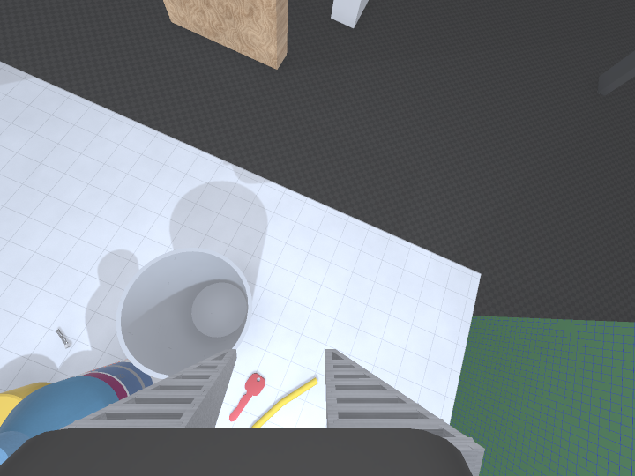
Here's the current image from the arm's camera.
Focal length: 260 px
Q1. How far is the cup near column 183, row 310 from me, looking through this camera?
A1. 261 millimeters.

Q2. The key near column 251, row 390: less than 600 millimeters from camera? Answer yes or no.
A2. Yes.

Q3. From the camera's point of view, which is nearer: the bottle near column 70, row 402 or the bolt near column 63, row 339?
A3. The bottle.

